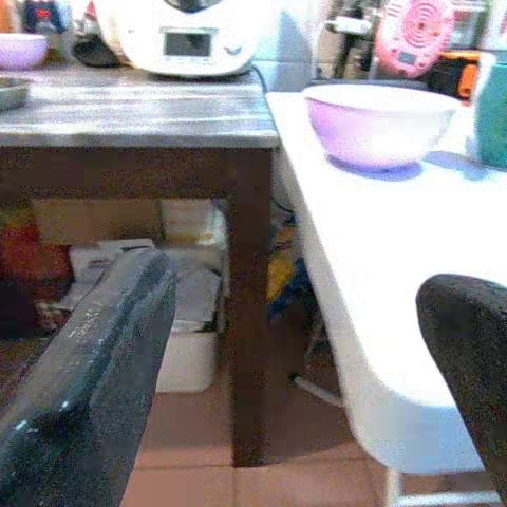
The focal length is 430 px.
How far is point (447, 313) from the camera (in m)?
0.093
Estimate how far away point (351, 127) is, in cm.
36.9
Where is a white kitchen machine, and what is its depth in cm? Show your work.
Location: (170, 37)
Edges: (119, 39), (259, 39)
Apparent size = 259 − 119 = 140 px
True size ≈ 27.8 cm
Depth = focal length × true size / apparent size = 430 × 27.8 / 140 = 85.4 cm
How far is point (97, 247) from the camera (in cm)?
113.0
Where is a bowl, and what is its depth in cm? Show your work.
Location: (374, 127)
Edges: (314, 127), (447, 127)
Apparent size = 447 − 314 = 133 px
True size ≈ 11.8 cm
Depth = focal length × true size / apparent size = 430 × 11.8 / 133 = 38.2 cm
